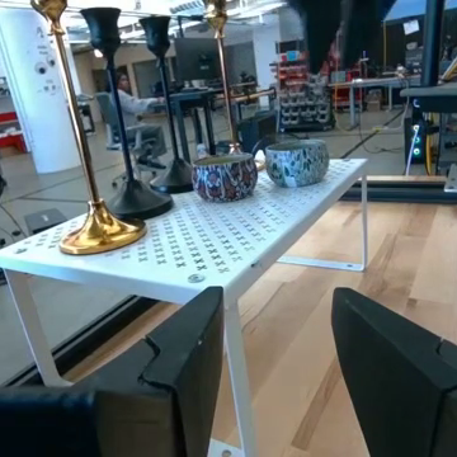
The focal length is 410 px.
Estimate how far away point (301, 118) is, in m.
3.871
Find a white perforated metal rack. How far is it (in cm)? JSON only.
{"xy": [211, 245], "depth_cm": 28.3}
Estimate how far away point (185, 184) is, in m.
0.452
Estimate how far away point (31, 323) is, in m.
0.373
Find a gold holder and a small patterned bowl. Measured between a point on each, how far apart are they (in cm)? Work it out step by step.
Gold holder: pixel (107, 234), depth ≈ 32.3 cm
Small patterned bowl: pixel (296, 158), depth ≈ 41.4 cm
Offset across the image ≈ 17.8 cm
Depth offset = 41.4 - 32.3 = 9.1 cm
Distance = √(offset across the image² + depth offset²) = √(17.8² + 9.1²) = 20.0 cm
